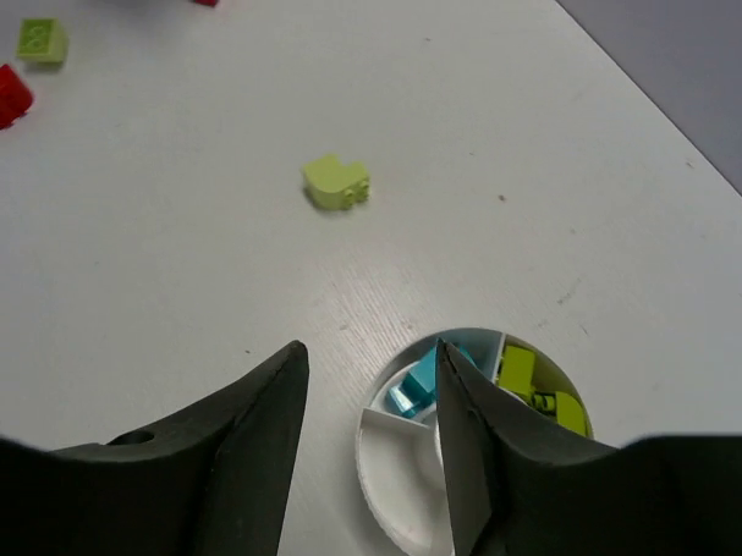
- Looking at this frame, should the TCP go left to align with the round white divided bowl located at 397,449?
A: No B: Yes
- A
- Advance the TCP 2.4 centimetres along its approach direction: would it remain short of the round white divided bowl located at 397,449?
A: No B: Yes
- B
